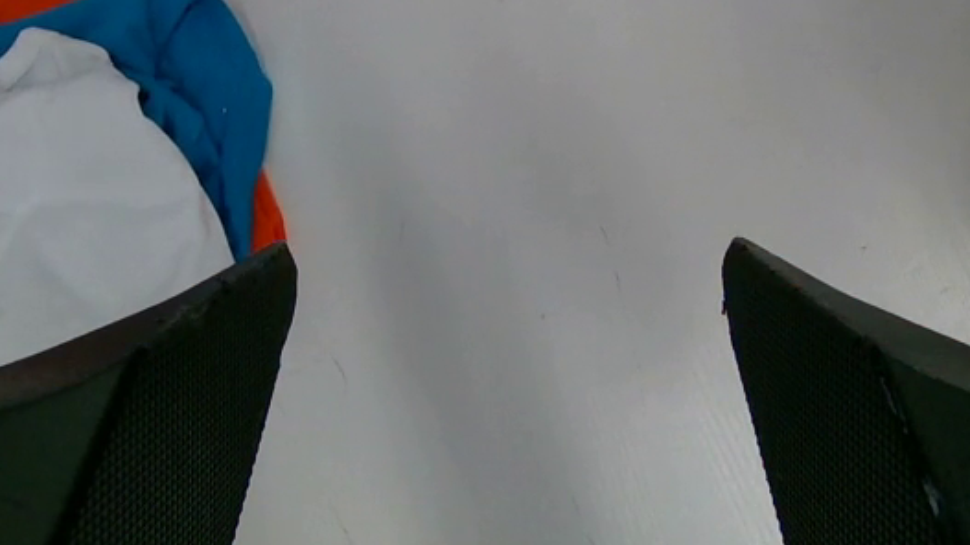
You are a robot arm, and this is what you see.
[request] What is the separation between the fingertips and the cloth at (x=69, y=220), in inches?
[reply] 12.9 inches
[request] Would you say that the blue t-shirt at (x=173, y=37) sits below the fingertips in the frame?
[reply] No
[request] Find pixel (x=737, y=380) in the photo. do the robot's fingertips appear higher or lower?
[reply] Higher
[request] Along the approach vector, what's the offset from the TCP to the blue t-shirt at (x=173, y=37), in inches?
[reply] 9.8 inches
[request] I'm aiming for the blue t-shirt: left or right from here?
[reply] Left
